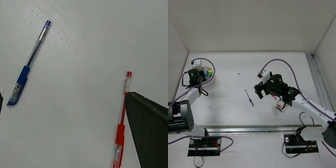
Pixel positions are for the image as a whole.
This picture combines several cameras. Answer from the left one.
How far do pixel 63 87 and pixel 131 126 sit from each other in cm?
19.6

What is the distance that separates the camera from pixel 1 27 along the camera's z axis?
32.1 centimetres

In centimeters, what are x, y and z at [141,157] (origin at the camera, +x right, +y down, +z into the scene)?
(3.2, 4.1, 12.7)

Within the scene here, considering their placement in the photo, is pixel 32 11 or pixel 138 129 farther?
pixel 32 11

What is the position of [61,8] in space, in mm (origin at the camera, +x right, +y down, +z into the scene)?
(-37, -127, 341)

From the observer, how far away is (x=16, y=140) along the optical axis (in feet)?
1.003

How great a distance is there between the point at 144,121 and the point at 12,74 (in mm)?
246

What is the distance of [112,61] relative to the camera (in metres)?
0.344

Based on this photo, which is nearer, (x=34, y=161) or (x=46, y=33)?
(x=34, y=161)

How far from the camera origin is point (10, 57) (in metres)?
0.318

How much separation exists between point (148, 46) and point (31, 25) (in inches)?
7.79

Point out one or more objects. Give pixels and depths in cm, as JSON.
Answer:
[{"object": "blue pen", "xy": [29, 63], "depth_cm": 31.9}, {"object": "red pen", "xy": [122, 123], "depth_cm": 33.0}]

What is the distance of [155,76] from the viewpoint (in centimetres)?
35.3

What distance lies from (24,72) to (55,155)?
131mm

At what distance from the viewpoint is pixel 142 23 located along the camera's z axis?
36.1 cm

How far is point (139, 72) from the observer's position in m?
0.349

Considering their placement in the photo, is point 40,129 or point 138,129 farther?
point 40,129

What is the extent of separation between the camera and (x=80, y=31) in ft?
1.121
